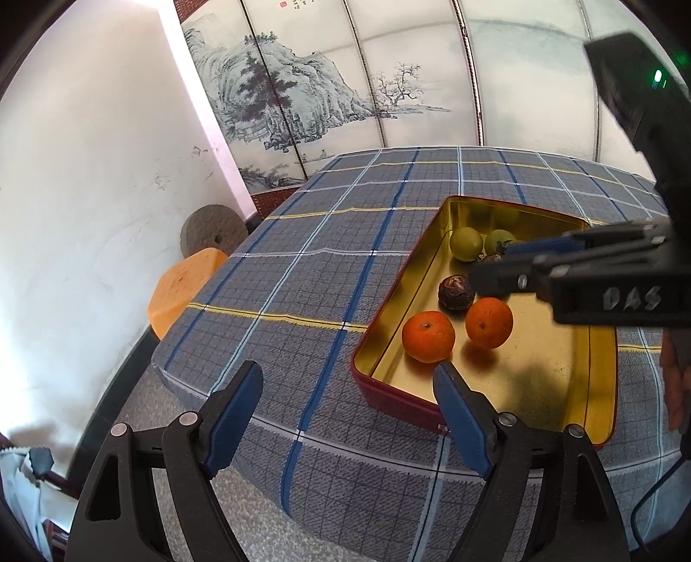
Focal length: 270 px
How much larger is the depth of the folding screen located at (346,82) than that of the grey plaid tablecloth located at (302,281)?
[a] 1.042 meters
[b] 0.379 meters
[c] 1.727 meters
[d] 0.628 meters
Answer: d
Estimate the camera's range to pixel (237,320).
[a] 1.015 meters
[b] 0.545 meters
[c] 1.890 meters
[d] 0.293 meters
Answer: d
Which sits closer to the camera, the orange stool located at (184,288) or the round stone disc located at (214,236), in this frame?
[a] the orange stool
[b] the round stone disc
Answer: a
